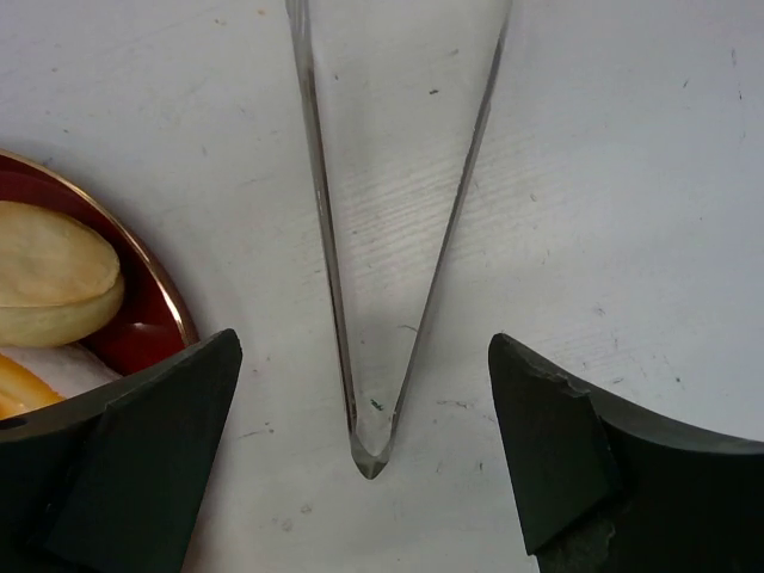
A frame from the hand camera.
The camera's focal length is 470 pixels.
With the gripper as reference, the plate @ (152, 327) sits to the left.
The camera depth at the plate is 261 mm.
